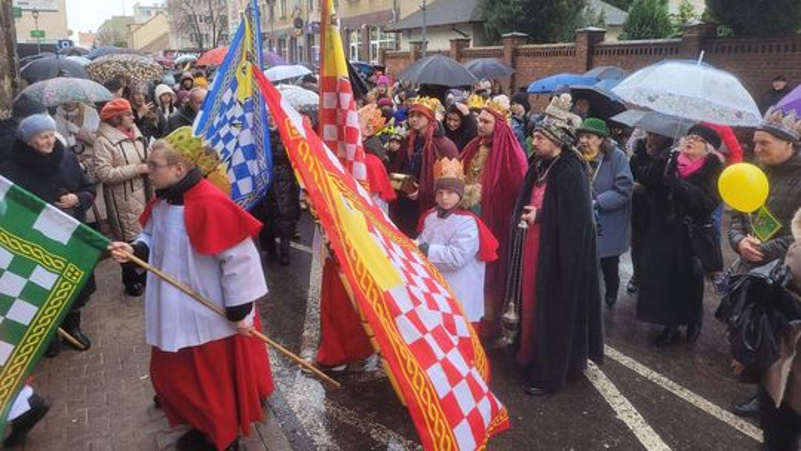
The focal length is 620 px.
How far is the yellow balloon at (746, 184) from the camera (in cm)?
342.4
